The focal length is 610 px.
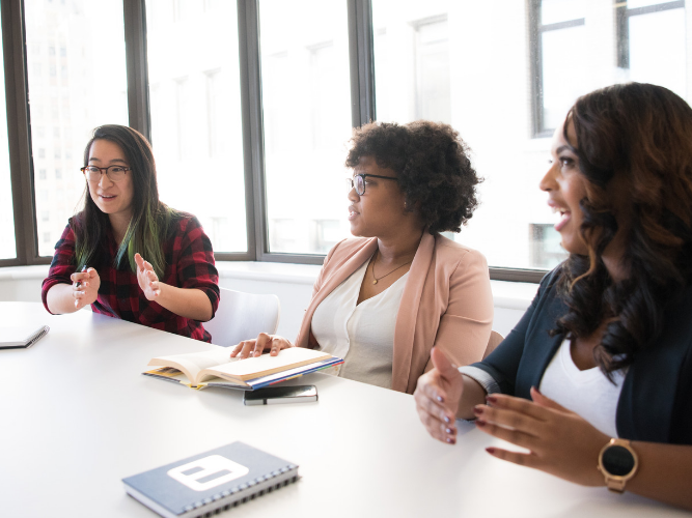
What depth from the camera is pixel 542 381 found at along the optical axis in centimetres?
120

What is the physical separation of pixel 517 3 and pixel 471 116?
0.58m

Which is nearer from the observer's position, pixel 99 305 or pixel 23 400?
pixel 23 400

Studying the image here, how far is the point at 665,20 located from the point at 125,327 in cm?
244

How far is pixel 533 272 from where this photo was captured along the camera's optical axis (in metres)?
2.95

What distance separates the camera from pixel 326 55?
12.8 ft

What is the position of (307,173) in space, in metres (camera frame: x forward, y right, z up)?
(4.09, -0.26, 0.58)

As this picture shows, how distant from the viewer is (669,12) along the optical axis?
2.48 m

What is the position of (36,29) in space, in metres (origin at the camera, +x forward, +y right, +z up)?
(4.23, -2.17, 1.61)

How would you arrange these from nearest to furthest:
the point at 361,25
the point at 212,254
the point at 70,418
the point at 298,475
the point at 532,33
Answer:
the point at 298,475, the point at 70,418, the point at 212,254, the point at 532,33, the point at 361,25

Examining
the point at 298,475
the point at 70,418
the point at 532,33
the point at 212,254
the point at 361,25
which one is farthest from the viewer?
the point at 361,25

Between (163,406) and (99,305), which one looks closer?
(163,406)

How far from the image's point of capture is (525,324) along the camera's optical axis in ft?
4.39

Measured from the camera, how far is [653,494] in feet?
2.69

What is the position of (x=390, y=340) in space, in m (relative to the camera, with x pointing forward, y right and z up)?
(1.79, 0.13, -0.24)

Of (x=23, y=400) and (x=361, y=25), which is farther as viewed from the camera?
(x=361, y=25)

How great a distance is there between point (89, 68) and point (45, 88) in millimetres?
340

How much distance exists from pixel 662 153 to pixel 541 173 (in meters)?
2.03

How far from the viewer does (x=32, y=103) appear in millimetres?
4257

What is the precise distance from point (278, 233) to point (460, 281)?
8.56ft

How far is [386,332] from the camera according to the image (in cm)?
179

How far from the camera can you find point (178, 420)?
1.20m

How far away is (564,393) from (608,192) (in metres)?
0.38
